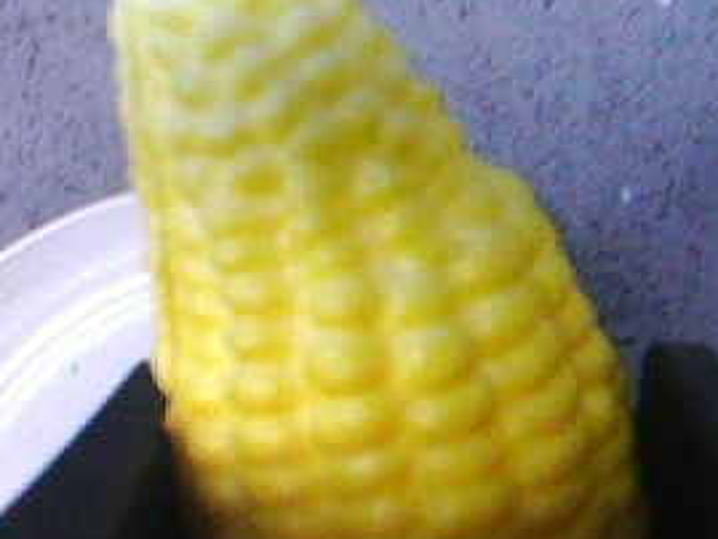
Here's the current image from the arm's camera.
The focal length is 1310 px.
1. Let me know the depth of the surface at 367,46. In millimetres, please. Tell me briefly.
Approximately 102 millimeters.
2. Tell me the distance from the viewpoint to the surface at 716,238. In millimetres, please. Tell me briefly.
About 349 millimeters.
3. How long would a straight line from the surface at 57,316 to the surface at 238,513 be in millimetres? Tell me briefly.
Approximately 260 millimeters.
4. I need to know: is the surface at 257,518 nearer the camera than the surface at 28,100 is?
yes
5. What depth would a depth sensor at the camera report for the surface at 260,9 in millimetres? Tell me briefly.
Close to 99 millimeters.
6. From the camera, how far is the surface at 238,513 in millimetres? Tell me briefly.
Somewhere near 106 millimeters.
